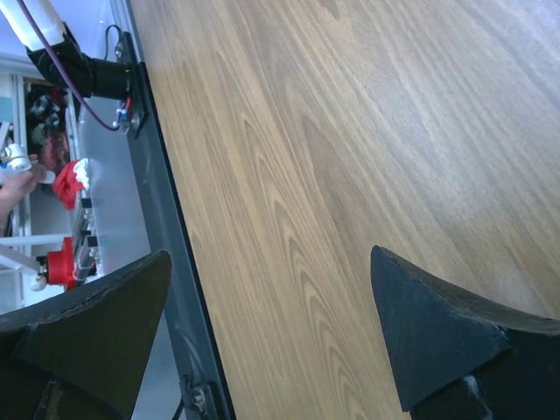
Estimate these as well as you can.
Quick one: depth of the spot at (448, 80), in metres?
0.180 m
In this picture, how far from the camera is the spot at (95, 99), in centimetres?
84.4 cm
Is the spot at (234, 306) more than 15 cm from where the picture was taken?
Yes
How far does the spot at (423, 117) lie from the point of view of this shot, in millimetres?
192 mm
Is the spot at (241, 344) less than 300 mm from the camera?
No
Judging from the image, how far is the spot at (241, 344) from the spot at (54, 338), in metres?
0.309 m
